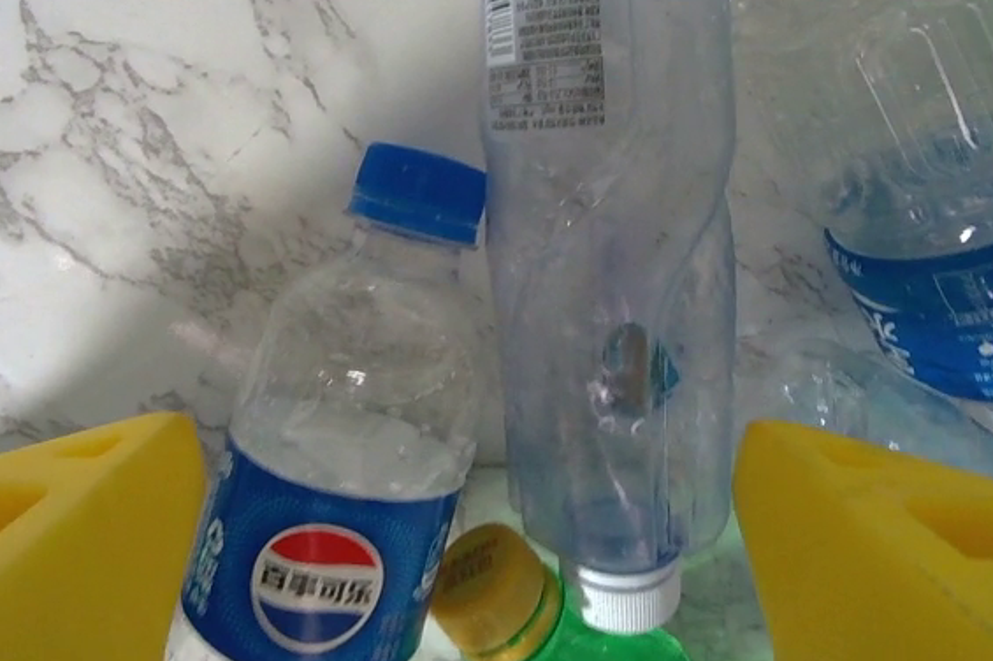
If y grows downward from the top of the photo, does the blue cap at x=419, y=192 have a bigger y than the white cap at x=637, y=602?
A. yes B. no
B.
Facing the camera, which way do I nudge the blue cap at x=419, y=192 so it gets nearer the white cap at x=637, y=602, my right or left?
A. right B. left
B.
Seen from in front of a backlit sign showing this photo, does the white cap at x=637, y=602 appear to the right or left of the blue-labelled bottle at x=348, y=452?
A. left B. right
B.
